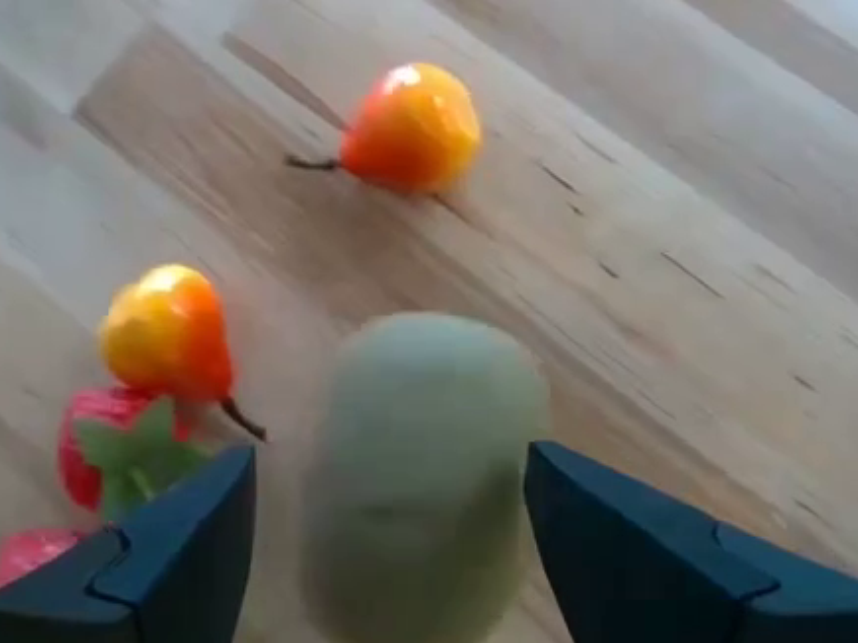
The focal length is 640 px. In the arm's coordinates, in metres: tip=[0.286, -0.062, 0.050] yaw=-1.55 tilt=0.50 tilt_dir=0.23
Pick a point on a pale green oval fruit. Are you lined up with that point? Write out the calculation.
Pale green oval fruit: pixel (436, 413)
Where the gripper would land: (404, 460)
Error right in the image ≈ 0.006 m
Error up in the image ≈ 0.009 m
Image right, in the arm's axes = (cos(yaw), sin(yaw)) = (cos(-1.55), sin(-1.55)) = (0.021, -1.000)
Image up, in the arm's axes = (-sin(yaw), cos(yaw)) = (1.000, 0.021)
Move = error right × image right + error up × image up = 0.006 × (0.021, -1.000) + 0.009 × (1.000, 0.021) = (0.009, -0.006) m
Goal = tip + move = (0.286, -0.062) + (0.009, -0.006) = (0.295, -0.068) m
Length of the move = √(0.009² + (-0.006)²) = 0.011 m
Lined up (within 0.02 m)? 0.011 < 0.02, so yes
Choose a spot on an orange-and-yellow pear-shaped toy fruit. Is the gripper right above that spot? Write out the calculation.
Orange-and-yellow pear-shaped toy fruit: pixel (415, 137)
Where the gripper would land: (404, 460)
Error right in the image ≈ 0.004 m
Error up in the image ≈ 0.075 m
Image right, in the arm's axes = (cos(yaw), sin(yaw)) = (cos(-1.55), sin(-1.55)) = (0.021, -1.000)
Image up, in the arm's axes = (-sin(yaw), cos(yaw)) = (1.000, 0.021)
Move = error right × image right + error up × image up = 0.004 × (0.021, -1.000) + 0.075 × (1.000, 0.021) = (0.075, -0.002) m
Goal = tip + move = (0.286, -0.062) + (0.075, -0.002) = (0.361, -0.064) m
Length of the move = √(0.075² + (-0.002)²) = 0.075 m
Lined up (within 0.02 m)? 0.075 ≥ 0.02, so no
